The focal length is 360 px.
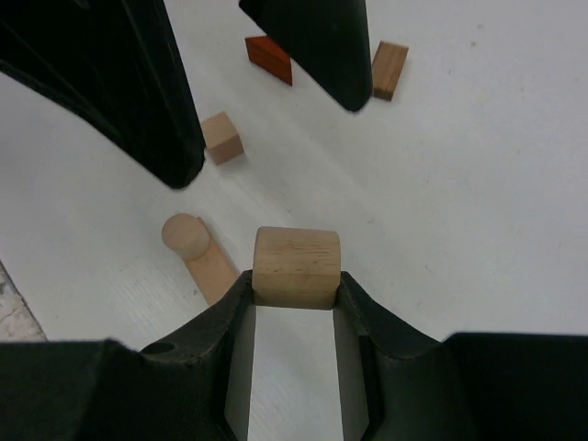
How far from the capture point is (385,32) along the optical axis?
0.385m

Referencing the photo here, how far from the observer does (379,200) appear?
318mm

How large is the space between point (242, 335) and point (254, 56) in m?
0.330

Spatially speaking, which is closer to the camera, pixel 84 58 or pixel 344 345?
pixel 84 58

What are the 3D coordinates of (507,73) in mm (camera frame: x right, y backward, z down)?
(209, -362, -155)

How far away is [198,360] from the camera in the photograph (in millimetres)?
63

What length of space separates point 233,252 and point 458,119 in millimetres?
245

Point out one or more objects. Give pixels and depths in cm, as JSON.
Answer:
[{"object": "tan brick", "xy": [390, 69], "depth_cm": 34.8}, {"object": "red-brown wedge", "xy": [269, 57], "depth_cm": 35.0}, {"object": "pale block", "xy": [296, 265], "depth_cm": 12.5}, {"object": "cube", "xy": [222, 138], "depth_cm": 30.9}, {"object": "plank", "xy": [213, 271], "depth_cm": 28.3}, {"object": "cylinder", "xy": [186, 232], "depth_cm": 26.5}]

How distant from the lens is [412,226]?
12.14 inches

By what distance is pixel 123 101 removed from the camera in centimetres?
8.2

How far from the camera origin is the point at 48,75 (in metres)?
0.084

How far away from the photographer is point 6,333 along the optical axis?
27.9 centimetres

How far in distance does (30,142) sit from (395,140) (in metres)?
0.350

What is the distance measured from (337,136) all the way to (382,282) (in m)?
0.143

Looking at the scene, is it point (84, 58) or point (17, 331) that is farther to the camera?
point (17, 331)

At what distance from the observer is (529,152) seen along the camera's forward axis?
1.082 ft

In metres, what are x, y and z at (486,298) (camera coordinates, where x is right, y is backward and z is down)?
(0.148, -0.286, 0.057)

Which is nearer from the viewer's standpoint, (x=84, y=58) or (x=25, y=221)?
(x=84, y=58)
